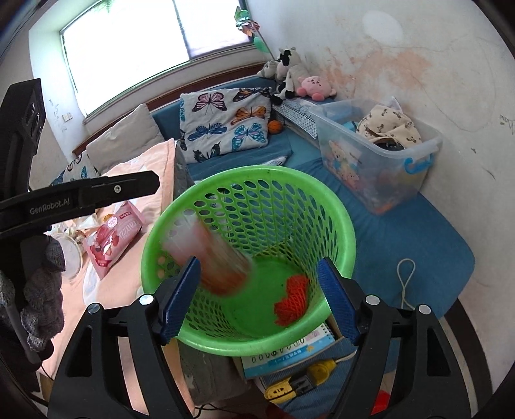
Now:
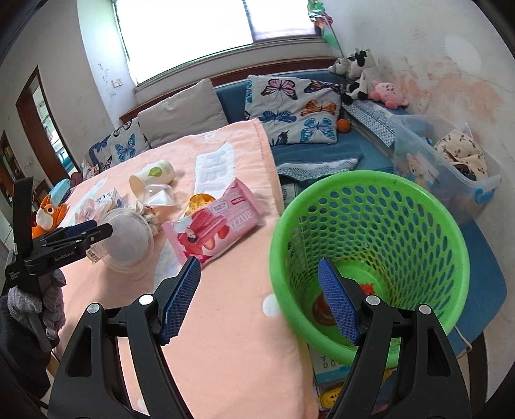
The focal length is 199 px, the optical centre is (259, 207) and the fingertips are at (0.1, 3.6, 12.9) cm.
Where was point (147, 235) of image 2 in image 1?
[78, 253]
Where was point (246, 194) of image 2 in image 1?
[133, 209]
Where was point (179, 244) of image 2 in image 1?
[92, 254]
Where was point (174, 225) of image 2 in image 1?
[87, 240]
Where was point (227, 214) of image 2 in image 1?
[117, 227]
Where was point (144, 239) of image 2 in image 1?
[76, 256]
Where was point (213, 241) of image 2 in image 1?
[110, 249]
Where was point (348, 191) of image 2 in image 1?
[226, 191]
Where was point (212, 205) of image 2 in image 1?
[107, 221]
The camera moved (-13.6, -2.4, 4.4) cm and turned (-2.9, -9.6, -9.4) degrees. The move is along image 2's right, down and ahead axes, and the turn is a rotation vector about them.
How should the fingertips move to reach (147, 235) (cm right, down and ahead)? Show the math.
Same point in image 1: (78, 253)
Lens distortion: too large to triangulate
Depth by eye ≈ 26.4 cm
Right of the camera ≈ -16.9 cm
Down from the camera ≈ 4.2 cm
From the fingertips = (right, down, depth) − fingertips = (-16.9, 4.2, 26.4) − (0.1, 3.6, 12.9) = (-17.0, 0.6, 13.5) cm
If I closed now, would that point be between the fingertips? no
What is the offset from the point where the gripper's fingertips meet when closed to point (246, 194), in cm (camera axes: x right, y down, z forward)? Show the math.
Same point in image 1: (133, 209)
Lens distortion: too large to triangulate
Depth by eye ≈ 25.6 cm
Right of the camera = (x − centre x) × depth / focal length = (246 − 259) × 25.6 / 199 = -1.7 cm
Down from the camera = (y − centre y) × depth / focal length = (194 − 207) × 25.6 / 199 = -1.7 cm
From the fingertips = (right, down, depth) − fingertips = (-1.7, -1.7, 25.6) − (0.1, 3.6, 12.9) = (-1.8, -5.3, 12.7) cm
If I closed now, would that point be between the fingertips? no
